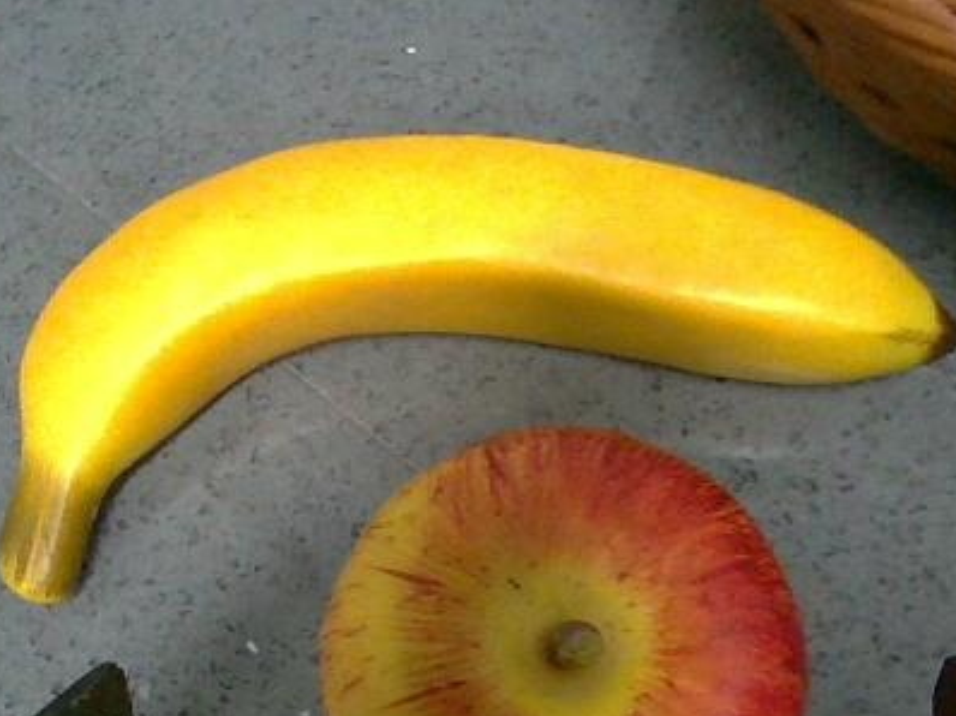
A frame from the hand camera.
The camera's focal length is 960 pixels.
Query: Looking at the image, is the banana at [553, 243] situated on the gripper's left or right?
Result: Right
Query: in gripper frame, up/down to the apple?
Result: Down: 0.5 inches
Query: How big a vertical shift, in the gripper frame, aims the gripper at the banana at [553, 243]?
Result: Up: 0.5 inches
Query: How far in front of the end effector tip, along its axis, is the apple?
Result: ~0.6 inches
